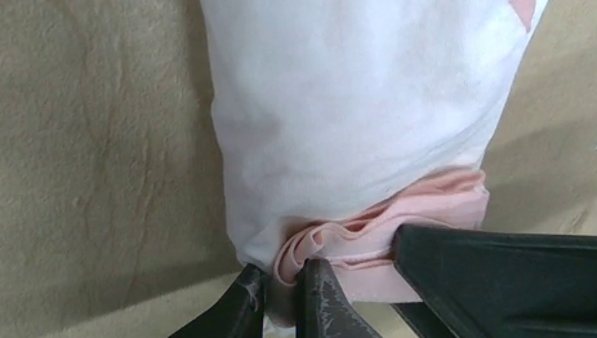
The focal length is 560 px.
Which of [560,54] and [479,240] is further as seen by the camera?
[560,54]

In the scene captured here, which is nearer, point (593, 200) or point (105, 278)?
point (105, 278)

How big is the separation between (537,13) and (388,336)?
14.1cm

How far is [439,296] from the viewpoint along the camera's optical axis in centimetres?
14.6

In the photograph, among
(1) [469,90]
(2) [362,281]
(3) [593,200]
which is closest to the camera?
(1) [469,90]

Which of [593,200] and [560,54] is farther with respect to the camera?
[593,200]

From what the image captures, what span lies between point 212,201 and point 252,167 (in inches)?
0.71

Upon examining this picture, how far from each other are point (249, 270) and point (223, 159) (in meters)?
0.029

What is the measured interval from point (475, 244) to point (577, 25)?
0.080 meters

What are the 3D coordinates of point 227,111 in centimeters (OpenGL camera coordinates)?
(-1.5, 1.2, -11.7)

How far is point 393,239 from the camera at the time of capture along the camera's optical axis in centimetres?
15.3

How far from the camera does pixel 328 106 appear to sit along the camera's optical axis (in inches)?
4.60

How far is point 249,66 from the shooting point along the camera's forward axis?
108 mm

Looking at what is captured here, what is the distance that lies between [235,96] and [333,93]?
0.066 feet

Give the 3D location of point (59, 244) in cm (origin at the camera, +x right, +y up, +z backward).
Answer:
(-5.1, -1.6, -12.1)

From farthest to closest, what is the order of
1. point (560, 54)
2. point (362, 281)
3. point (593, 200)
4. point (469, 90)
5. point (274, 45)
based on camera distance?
point (593, 200)
point (560, 54)
point (362, 281)
point (469, 90)
point (274, 45)

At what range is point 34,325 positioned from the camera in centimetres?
12.9

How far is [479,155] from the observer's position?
15.4cm

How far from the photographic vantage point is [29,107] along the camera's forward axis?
10.2 cm

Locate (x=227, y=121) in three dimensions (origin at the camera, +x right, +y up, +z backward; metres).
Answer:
(-0.015, 0.010, -0.119)

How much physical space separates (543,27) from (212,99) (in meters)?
0.104

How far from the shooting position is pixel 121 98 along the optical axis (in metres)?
0.110

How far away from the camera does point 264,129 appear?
11.6cm
